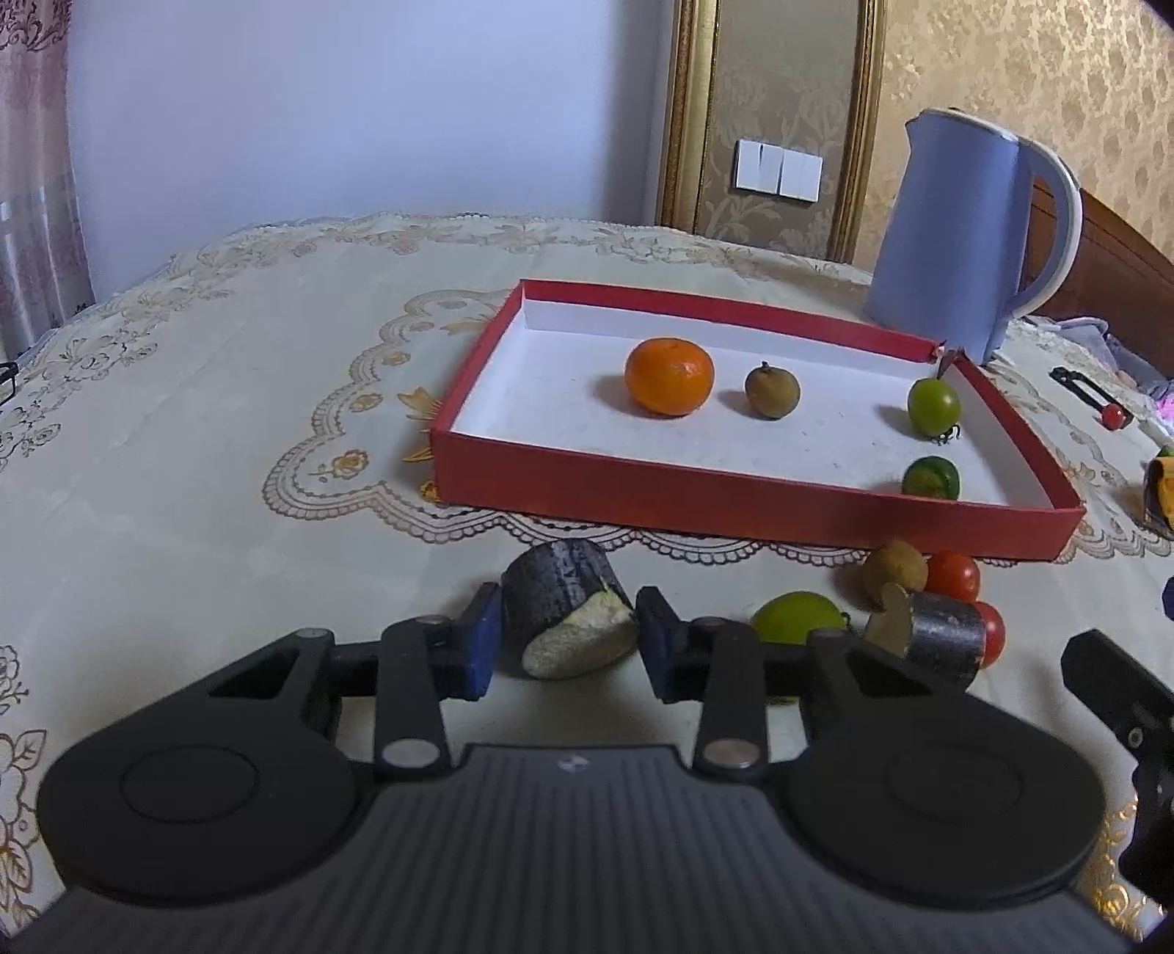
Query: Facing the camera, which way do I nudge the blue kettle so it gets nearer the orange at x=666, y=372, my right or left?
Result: right
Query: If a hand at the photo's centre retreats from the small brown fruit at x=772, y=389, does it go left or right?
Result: left
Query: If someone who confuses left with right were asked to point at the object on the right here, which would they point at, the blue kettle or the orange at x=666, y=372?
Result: the orange
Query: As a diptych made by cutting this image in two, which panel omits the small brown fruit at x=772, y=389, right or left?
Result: left
